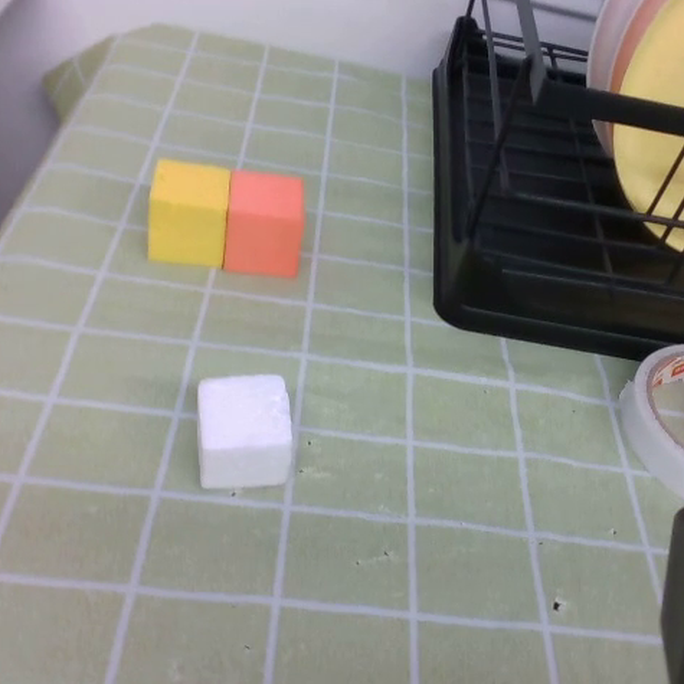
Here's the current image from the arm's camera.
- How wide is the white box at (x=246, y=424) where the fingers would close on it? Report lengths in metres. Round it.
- 0.03 metres
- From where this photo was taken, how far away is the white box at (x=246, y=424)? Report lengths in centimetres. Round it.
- 33 centimetres
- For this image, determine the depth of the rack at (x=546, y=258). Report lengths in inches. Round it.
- 18 inches
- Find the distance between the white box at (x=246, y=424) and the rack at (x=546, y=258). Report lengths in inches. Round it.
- 8 inches
